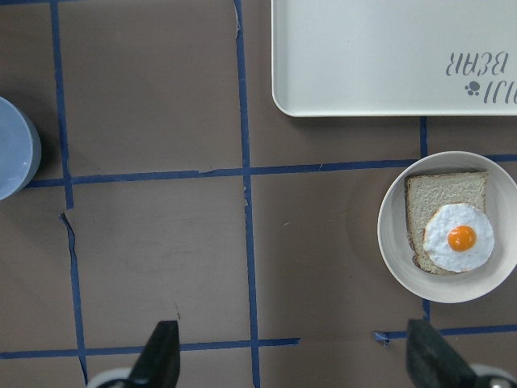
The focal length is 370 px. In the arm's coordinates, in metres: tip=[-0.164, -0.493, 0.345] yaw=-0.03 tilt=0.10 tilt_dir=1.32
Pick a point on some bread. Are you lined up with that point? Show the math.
Bread: at (428, 191)
Spot straight below the gripper: (266, 232)
Offset right in the picture ≈ 0.210 m
Offset up in the picture ≈ 0.051 m
Picture right, in the arm's axes = (cos(yaw), sin(yaw)) = (cos(-0.03), sin(-0.03)) = (1.000, -0.030)
Picture up, in the arm's axes = (-sin(yaw), cos(yaw)) = (0.030, 1.000)
Move = offset right × picture right + offset up × picture up = 0.210 × (1.000, -0.030) + 0.051 × (0.030, 1.000) = (0.212, 0.045) m
Target = tip + move = (-0.164, -0.493) + (0.212, 0.045) = (0.048, -0.448) m
Distance to move = √(0.212² + 0.045²) = 0.217 m
Lined up (within 0.02 m)? 0.217 ≥ 0.02, so no
